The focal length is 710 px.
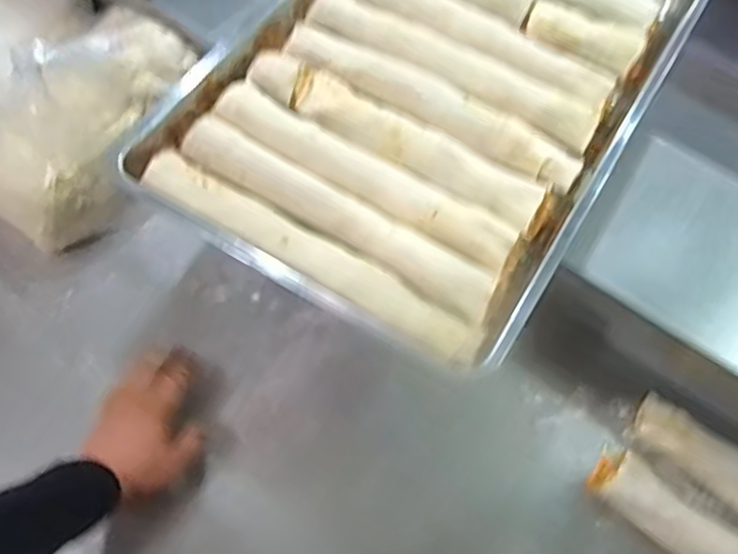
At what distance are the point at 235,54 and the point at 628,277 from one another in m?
0.469

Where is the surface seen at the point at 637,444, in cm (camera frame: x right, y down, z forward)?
(26.1, 16.6, 71.5)

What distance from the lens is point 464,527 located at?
2.273ft

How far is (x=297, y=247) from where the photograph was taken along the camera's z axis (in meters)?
0.629

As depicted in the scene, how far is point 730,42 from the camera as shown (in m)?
2.147

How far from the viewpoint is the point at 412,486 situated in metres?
0.708

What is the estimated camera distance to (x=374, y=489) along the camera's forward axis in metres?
0.705

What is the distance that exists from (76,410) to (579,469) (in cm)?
51.7

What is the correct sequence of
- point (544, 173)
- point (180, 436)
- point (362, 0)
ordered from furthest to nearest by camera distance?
point (362, 0)
point (544, 173)
point (180, 436)

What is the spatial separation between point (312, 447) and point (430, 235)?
24.7 centimetres

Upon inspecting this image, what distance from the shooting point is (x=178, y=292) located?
2.553ft

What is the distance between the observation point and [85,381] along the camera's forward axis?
74.2 centimetres

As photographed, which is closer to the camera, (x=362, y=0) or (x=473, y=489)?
(x=473, y=489)

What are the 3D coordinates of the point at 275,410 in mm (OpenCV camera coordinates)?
(-97, 136, 715)

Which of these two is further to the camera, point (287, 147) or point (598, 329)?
point (598, 329)

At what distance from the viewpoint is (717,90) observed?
2192 mm

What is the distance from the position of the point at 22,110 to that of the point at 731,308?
746 mm

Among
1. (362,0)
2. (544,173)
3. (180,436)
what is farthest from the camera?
(362,0)

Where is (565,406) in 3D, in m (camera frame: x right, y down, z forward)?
(0.197, 0.133, 0.739)

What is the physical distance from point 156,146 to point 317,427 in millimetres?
321

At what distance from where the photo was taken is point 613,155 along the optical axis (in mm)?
703

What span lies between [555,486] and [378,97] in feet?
1.396
